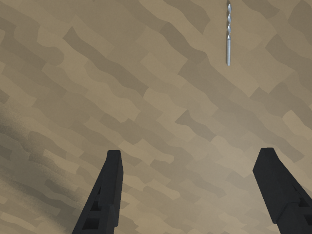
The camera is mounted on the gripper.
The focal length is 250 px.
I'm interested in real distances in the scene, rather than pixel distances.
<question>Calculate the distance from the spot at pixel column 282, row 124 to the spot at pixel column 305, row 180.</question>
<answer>About 8.5 centimetres</answer>
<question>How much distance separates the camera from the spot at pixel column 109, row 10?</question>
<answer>About 19.1 centimetres</answer>
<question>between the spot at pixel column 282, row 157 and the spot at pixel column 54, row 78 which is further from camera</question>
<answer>The spot at pixel column 282, row 157</answer>
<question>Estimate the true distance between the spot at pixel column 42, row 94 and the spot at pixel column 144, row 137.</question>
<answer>About 10.3 centimetres</answer>
